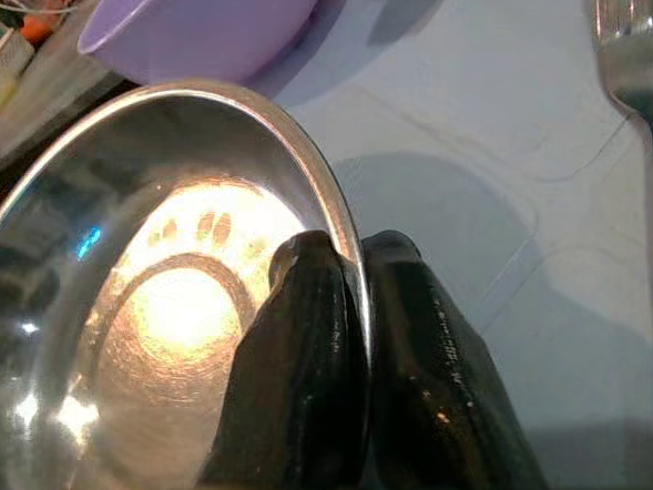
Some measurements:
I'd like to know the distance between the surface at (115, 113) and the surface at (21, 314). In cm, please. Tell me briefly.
About 8.2 centimeters, straight-line.
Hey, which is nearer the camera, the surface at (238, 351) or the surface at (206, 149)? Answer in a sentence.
That would be the surface at (238, 351).
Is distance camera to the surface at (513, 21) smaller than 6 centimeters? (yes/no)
no
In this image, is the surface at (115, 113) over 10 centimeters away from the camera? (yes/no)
yes
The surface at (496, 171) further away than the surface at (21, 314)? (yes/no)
no
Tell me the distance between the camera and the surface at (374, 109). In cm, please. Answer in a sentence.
It's about 17.3 centimeters away.
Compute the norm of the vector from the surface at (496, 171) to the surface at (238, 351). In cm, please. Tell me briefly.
Looks like 9.3 centimeters.
